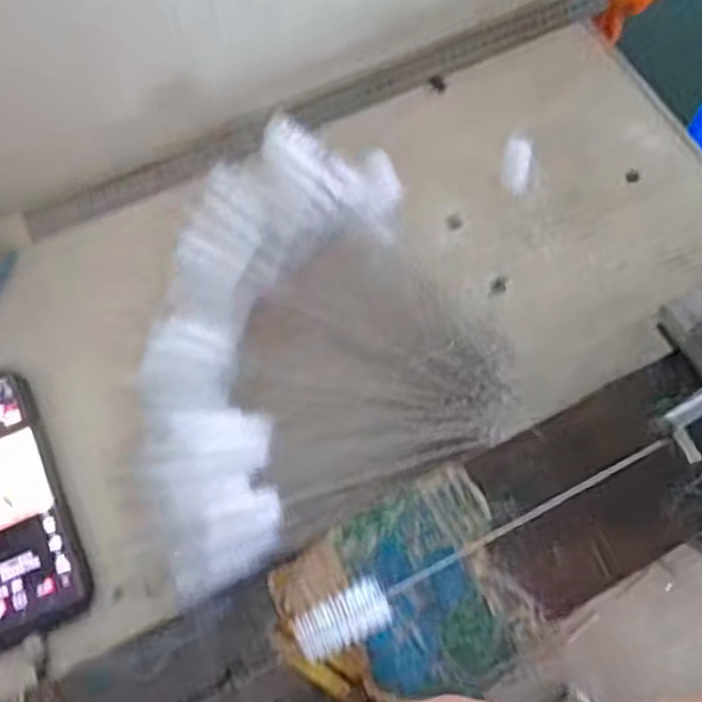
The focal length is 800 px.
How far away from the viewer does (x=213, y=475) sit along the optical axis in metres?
0.403

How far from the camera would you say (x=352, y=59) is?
0.613m

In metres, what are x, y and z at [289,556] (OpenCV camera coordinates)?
(-0.034, 0.115, 0.446)

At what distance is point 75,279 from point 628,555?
0.393 m

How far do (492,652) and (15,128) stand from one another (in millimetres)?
447

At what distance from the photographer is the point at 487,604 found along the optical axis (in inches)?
17.21

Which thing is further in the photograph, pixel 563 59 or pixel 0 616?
pixel 563 59

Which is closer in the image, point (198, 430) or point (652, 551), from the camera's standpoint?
point (198, 430)

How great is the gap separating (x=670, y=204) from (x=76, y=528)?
0.482 meters

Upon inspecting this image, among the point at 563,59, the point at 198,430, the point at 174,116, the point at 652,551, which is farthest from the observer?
the point at 563,59

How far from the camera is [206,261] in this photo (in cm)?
48.5

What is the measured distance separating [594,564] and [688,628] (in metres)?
0.084

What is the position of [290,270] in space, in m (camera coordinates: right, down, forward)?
(-0.040, -0.053, 0.531)

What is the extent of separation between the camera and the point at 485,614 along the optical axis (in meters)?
0.435

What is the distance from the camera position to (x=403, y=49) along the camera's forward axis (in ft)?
2.095

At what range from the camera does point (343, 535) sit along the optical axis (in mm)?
452

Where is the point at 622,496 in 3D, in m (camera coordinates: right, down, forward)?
(0.160, 0.086, 0.469)

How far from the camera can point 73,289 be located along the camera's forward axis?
540 millimetres

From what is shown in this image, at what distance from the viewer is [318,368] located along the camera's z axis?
0.524m

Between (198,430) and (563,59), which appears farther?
(563,59)

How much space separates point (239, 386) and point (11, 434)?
151 mm

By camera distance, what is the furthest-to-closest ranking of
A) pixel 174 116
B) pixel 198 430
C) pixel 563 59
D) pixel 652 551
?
1. pixel 563 59
2. pixel 174 116
3. pixel 652 551
4. pixel 198 430

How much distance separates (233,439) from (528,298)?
0.267 m
